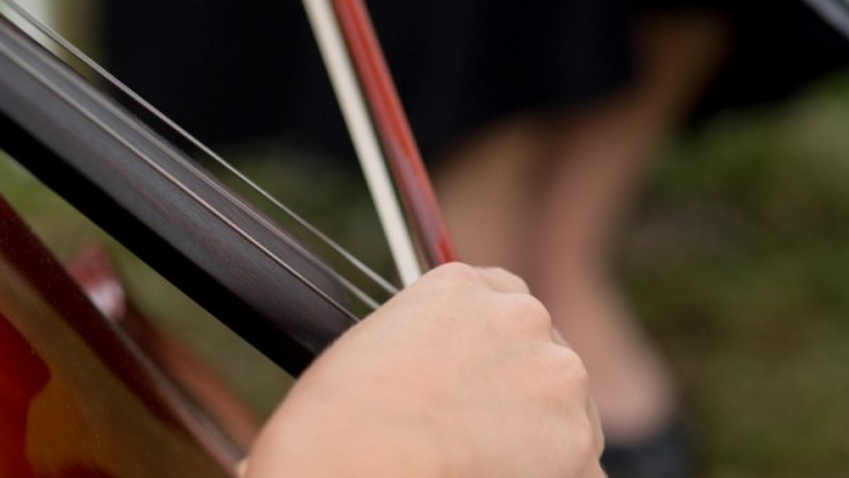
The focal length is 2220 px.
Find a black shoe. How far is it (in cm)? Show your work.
Position in the image: (650, 464)
Endpoints: (605, 474), (688, 450)
Apparent size = √((688 - 605)² + (474 - 450)²) = 86 px
True size ≈ 8.0 cm
Depth = focal length × true size / apparent size = 2220 × 8.0 / 86 = 206.5 cm
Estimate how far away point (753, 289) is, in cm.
233.7
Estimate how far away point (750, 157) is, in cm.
256.4
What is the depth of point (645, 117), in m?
2.052
